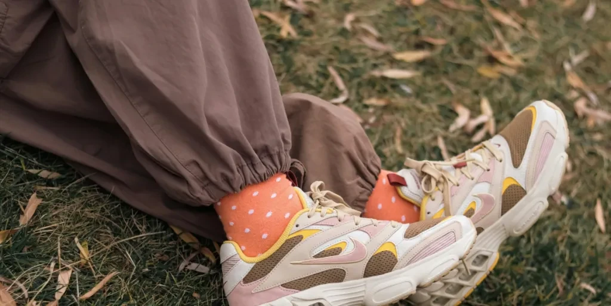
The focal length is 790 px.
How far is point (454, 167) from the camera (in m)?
0.924
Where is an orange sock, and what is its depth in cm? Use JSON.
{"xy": [259, 213], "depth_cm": 81.9}
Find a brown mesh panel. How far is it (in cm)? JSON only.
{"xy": [317, 280], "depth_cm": 81.5}
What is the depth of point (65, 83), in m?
0.819
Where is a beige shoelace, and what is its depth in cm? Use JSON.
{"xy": [447, 177], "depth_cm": 90.3}
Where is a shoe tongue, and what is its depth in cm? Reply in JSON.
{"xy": [409, 185], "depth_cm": 91.5}
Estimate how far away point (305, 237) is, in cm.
81.3
